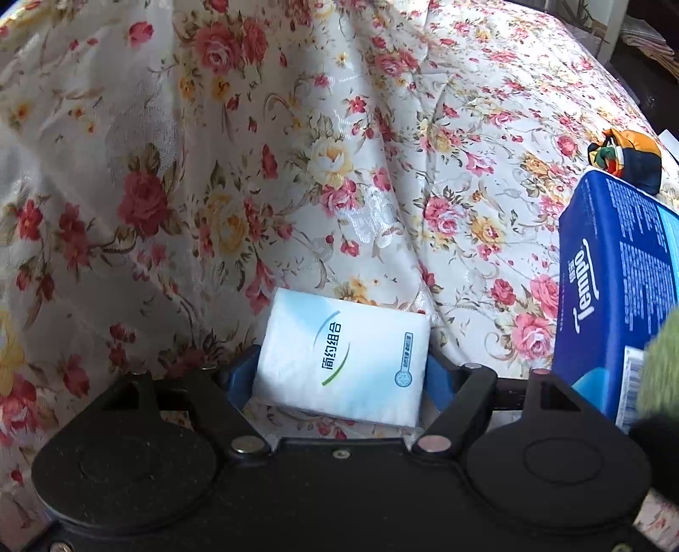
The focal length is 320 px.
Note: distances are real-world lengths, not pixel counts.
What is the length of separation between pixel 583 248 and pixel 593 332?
0.052 m

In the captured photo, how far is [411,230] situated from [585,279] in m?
0.101

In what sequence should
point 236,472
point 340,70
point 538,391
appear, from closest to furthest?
point 236,472 → point 538,391 → point 340,70

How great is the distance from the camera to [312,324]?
0.386 ft

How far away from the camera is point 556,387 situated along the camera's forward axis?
7.3cm

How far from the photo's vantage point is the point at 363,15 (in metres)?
0.220

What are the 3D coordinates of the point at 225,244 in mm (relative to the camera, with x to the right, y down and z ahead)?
(-52, -14, 135)

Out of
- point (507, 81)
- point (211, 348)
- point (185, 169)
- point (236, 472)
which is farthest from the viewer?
point (507, 81)

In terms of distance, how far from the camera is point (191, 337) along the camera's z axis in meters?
0.120

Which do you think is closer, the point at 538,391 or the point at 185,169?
the point at 538,391

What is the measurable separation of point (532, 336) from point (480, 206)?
0.088 meters

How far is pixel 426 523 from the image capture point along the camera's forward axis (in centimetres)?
3.9

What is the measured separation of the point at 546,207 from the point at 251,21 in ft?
0.705

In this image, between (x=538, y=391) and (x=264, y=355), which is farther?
(x=264, y=355)

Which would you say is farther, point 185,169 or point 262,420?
point 262,420

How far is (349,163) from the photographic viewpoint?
0.539 ft

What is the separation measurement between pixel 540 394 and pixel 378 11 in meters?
0.333

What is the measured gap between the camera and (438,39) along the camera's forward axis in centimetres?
30.5

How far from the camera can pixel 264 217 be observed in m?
0.152

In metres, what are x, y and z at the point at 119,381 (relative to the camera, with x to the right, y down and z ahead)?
(-0.070, 0.033, 0.078)

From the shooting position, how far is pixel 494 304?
156mm

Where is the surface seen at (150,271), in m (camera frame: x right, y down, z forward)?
(-0.068, -0.002, 0.098)

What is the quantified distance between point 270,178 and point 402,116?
0.119m
